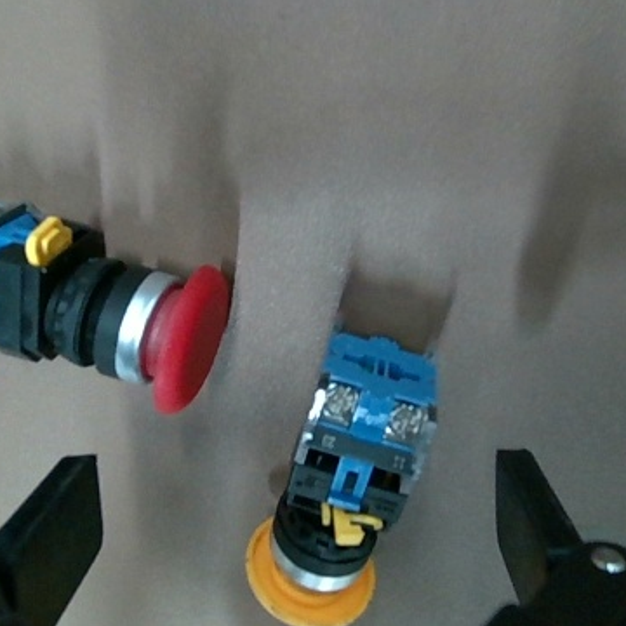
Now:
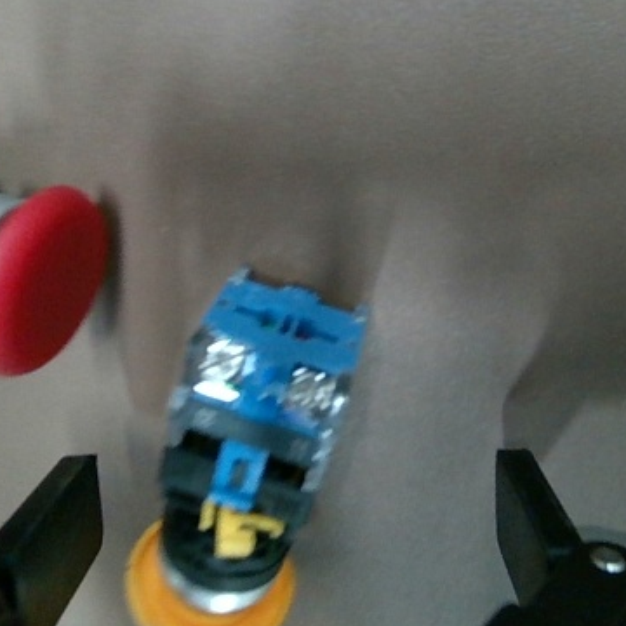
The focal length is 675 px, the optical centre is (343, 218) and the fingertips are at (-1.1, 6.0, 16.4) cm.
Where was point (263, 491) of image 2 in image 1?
[368, 495]
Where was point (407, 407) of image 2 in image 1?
[462, 426]
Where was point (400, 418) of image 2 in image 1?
[457, 435]
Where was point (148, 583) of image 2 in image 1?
[264, 571]
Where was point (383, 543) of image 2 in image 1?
[440, 536]
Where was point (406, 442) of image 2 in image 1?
[460, 454]
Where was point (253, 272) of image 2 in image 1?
[345, 324]
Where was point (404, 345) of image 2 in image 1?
[461, 377]
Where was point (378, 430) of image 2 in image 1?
[439, 445]
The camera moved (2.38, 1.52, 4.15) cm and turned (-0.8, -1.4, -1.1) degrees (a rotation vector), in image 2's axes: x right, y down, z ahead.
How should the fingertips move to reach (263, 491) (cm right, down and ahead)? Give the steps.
In image 1: (368, 495)
Lens distortion: small
Corrected for the turn = (368, 495) rotated by (0.8, 1.4, 1.1) degrees = (379, 485)
Shift in x = 379 - 263 = 116 px
Pixels from centre = 379 - 343 = 36 px
Depth = (focal length * move right - pixels from centre * move ahead) / shift = (675 * 2.38 - 36 * 4.15) / 116 = (1606.5 - 149.4) / 116 = 1457.1 / 116 = 12.6 cm
Right of the camera = (x - centre x) * depth / focal length = (263 - 343) * 12.6 / 675 = -1.5 cm
Down from the camera = (y - centre y) * depth / focal length = (491 - 218) * 12.6 / 675 = 5.1 cm
Offset = (right, down, depth) - fingertips = (-1.5, 5.1, 12.6) - (-1.1, 6.0, 16.4) = (-0.4, -0.9, -3.8) cm
Between the fingers? maybe
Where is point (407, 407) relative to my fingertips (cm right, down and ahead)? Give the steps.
In image 1: (462, 426)
Lens distortion: small
Corrected for the turn = (462, 426) rotated by (0.8, 1.4, 1.1) degrees = (475, 419)
Shift in x = 475 - 407 = 68 px
Pixels from centre = 475 - 343 = 132 px
Depth = (focal length * move right - pixels from centre * move ahead) / shift = (675 * 2.38 - 132 * 4.15) / 68 = (1606.5 - 547.8) / 68 = 1058.7 / 68 = 15.6 cm
Right of the camera = (x - centre x) * depth / focal length = (407 - 343) * 15.6 / 675 = 1.5 cm
Down from the camera = (y - centre y) * depth / focal length = (407 - 218) * 15.6 / 675 = 4.4 cm
Offset = (right, down, depth) - fingertips = (1.5, 4.4, 15.6) - (-1.1, 6.0, 16.4) = (2.6, -1.6, -0.8) cm
Between the fingers? maybe
